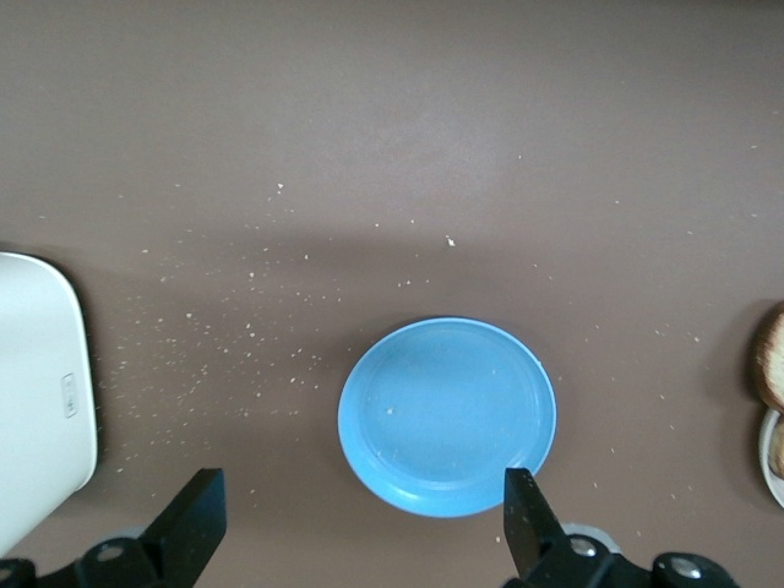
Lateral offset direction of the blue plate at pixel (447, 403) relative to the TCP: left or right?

That's right.

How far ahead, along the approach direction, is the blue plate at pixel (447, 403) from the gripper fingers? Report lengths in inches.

The blue plate at pixel (447, 403): 11.0 inches.

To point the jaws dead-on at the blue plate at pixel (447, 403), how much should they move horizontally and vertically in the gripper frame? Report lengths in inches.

Shift 2.3 inches right and 2.4 inches down.

